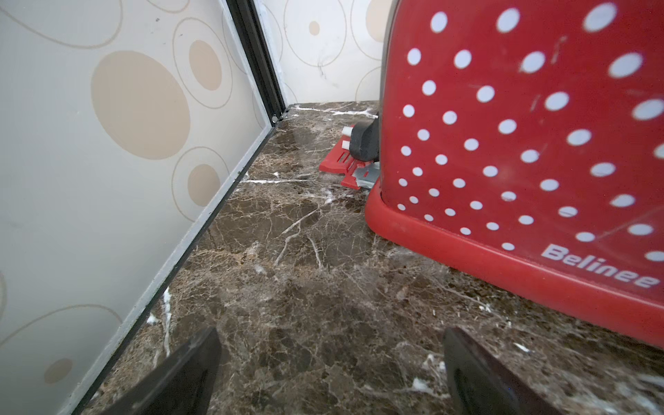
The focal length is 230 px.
how far till the fingertips are even with the toaster at pixel (503, 126)
Give it in cm. Just the number.
Answer:
4.6
Checking alignment with the toaster at pixel (503, 126): does the arm go left or right?
Answer:
right
